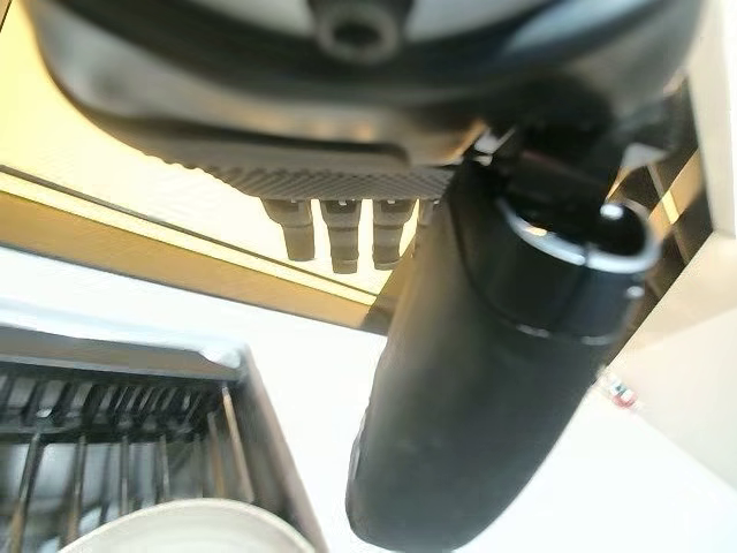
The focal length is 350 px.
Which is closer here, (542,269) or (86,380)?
(542,269)

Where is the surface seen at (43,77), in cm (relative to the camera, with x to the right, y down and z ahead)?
(-30.5, -19.3, 30.7)

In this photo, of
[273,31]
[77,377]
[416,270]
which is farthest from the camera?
[77,377]

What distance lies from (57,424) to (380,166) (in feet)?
1.157

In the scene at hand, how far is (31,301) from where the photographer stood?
27.8 centimetres

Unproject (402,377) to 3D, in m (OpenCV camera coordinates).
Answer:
(0.003, 0.015, 0.064)

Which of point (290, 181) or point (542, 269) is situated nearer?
point (542, 269)

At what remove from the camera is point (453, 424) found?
0.197 ft

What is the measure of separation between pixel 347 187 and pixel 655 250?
56 millimetres

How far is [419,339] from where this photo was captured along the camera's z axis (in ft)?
0.200

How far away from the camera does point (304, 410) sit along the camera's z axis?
13.34 inches

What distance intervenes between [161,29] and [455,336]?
0.055 metres

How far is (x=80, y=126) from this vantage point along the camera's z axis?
0.341 m

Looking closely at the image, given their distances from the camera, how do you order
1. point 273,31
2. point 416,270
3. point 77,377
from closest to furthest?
point 273,31 → point 416,270 → point 77,377

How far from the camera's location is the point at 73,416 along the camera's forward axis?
0.917 feet

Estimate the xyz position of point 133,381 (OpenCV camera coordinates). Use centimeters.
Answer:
(-20.8, 7.4, 29.3)

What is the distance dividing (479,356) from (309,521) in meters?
0.251

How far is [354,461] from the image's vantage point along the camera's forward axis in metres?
0.079

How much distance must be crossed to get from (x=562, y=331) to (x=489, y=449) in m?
0.025

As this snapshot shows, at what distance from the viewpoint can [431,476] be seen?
6.5cm

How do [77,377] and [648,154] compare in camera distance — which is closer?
[648,154]

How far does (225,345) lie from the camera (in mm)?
364

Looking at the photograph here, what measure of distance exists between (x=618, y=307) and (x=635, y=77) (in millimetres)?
32
